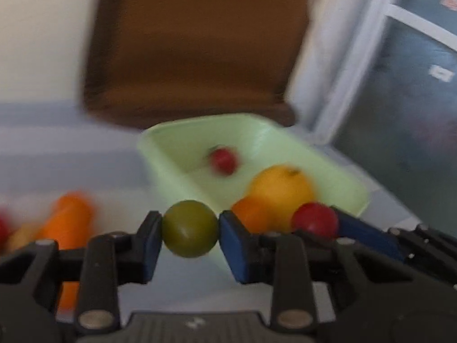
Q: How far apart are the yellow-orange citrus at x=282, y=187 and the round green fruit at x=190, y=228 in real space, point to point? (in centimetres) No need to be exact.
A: Just about 14cm.
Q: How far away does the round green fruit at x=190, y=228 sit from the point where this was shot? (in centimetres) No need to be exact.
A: The camera is 14cm from the round green fruit at x=190, y=228.
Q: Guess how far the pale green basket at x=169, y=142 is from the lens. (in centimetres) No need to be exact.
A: It's 31cm away.
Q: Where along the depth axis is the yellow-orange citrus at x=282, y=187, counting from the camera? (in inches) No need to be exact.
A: Roughly 10in from the viewpoint.
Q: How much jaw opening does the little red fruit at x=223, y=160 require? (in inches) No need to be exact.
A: I'd estimate 1in.
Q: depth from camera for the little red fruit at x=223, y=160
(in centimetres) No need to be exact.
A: Maybe 33cm.
